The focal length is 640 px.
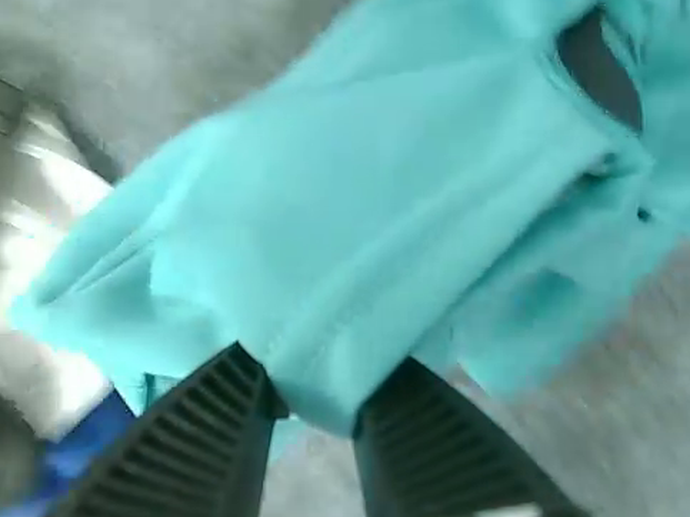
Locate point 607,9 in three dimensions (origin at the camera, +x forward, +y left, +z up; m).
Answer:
(0.161, -0.067, 0.063)

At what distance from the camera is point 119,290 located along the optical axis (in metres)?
0.151

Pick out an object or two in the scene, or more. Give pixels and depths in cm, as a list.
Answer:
- teal shirt (440, 184): 12.1 cm

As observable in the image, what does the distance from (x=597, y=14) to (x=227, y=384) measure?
0.125 metres

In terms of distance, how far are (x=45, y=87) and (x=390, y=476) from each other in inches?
9.25

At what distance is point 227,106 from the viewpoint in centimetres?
25.5

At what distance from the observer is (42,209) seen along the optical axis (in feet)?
0.809

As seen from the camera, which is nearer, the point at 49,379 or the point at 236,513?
the point at 236,513

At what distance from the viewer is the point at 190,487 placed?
8.8 cm

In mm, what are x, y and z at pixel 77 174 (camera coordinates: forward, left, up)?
(249, 103, 32)

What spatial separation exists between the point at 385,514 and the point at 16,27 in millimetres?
254

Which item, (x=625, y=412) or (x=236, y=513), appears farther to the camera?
(x=625, y=412)

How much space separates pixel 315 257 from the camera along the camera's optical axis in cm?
12.1

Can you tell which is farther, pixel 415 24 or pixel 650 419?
pixel 650 419

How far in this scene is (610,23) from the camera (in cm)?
16.2

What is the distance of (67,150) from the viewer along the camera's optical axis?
251mm

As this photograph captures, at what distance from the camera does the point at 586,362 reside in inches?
9.97

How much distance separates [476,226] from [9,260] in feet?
0.627
